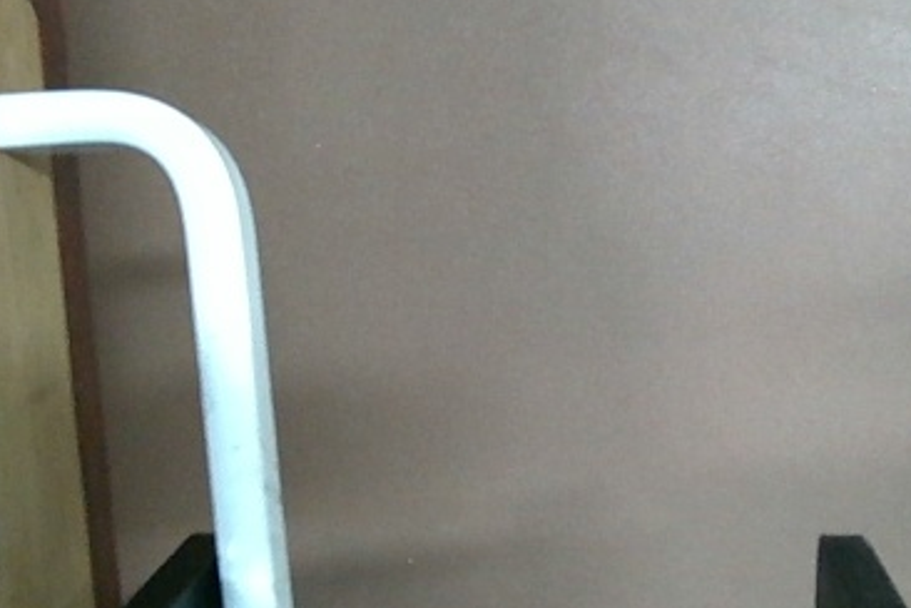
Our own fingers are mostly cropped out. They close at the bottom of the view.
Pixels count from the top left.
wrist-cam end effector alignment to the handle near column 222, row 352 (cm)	left 4 and up 5
